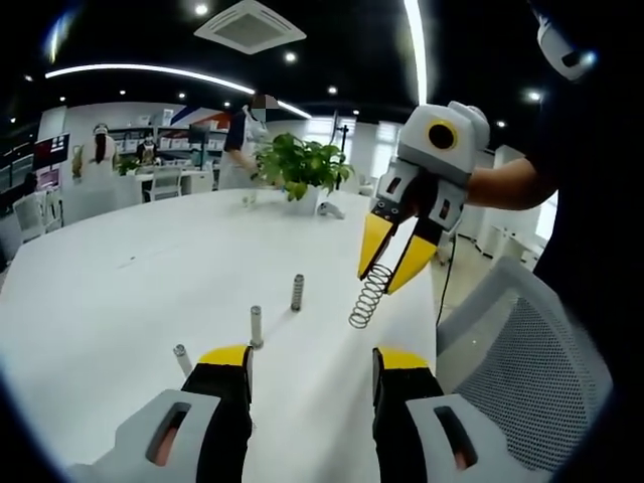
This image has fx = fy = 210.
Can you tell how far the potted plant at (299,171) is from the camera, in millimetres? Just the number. 761
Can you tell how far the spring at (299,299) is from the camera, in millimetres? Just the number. 305
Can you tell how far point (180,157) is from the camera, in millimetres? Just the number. 4087
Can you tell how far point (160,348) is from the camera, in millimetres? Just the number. 183
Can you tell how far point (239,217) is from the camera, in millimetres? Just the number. 720
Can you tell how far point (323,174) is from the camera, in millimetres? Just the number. 782
